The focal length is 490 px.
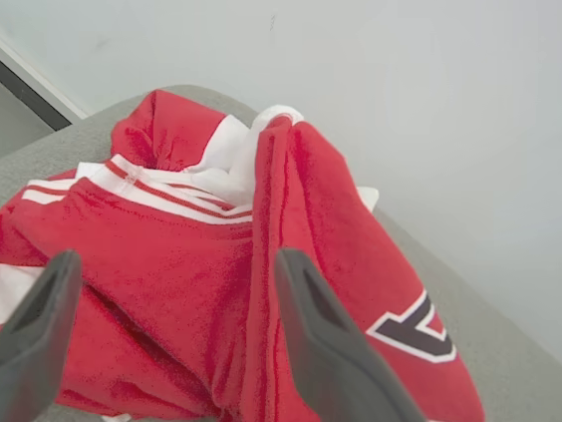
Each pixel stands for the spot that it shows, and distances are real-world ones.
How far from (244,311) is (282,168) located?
0.062m

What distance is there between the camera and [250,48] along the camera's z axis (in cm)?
62.0

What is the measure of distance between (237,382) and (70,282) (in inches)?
4.46

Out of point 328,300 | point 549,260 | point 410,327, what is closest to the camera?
point 328,300

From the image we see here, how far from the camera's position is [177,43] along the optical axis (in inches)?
25.47

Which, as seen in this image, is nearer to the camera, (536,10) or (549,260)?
(536,10)

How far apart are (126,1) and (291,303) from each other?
0.661 m

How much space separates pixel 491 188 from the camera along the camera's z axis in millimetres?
603

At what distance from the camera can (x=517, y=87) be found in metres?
0.559

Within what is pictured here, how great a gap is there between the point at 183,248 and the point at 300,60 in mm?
443

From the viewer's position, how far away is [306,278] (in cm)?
10.2

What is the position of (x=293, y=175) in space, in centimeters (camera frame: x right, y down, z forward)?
(0.5, -1.4, 20.9)

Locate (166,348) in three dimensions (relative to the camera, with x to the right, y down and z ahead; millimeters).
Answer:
(-49, 60, 203)

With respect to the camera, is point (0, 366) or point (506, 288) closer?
point (0, 366)

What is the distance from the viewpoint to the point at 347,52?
592mm

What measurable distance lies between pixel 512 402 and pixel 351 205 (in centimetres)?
27.0

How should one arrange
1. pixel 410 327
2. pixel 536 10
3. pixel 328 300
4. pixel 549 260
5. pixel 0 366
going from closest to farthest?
pixel 0 366 < pixel 328 300 < pixel 410 327 < pixel 536 10 < pixel 549 260

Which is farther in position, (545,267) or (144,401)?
(545,267)

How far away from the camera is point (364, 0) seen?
22.35 inches

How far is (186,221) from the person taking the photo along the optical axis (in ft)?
0.740

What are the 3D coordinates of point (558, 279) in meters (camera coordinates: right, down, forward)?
(0.312, 0.081, 0.619)

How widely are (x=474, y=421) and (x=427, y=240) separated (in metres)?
0.476

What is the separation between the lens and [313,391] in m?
0.090
